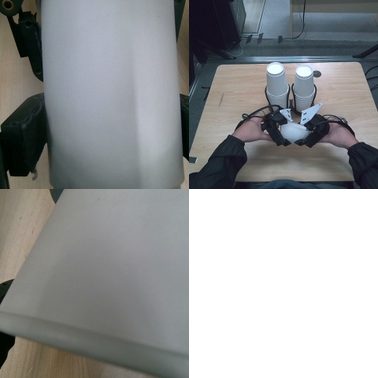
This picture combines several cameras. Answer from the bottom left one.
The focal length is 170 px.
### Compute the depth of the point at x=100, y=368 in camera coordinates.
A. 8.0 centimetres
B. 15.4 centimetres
B

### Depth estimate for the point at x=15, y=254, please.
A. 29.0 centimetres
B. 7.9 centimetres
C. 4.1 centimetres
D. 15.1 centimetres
D

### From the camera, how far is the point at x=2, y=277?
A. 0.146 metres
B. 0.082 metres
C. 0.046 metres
A

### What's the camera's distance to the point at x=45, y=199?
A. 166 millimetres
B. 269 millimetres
A

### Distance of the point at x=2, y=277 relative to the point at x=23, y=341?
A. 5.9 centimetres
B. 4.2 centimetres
A

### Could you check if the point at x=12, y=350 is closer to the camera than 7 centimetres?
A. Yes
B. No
B

